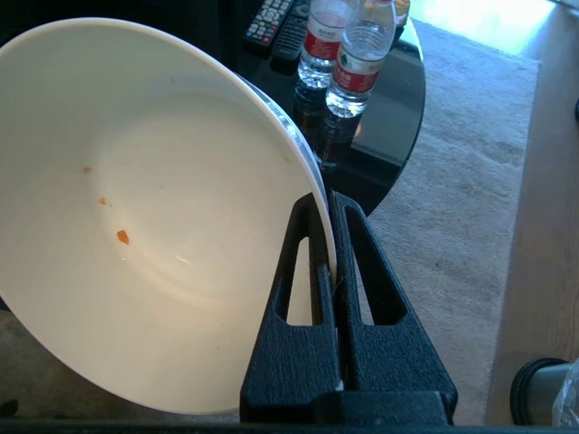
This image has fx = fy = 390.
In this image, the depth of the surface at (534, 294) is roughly 99.4 cm.
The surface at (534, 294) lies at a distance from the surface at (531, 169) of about 40.9 cm.
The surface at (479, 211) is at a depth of 108.5 cm.
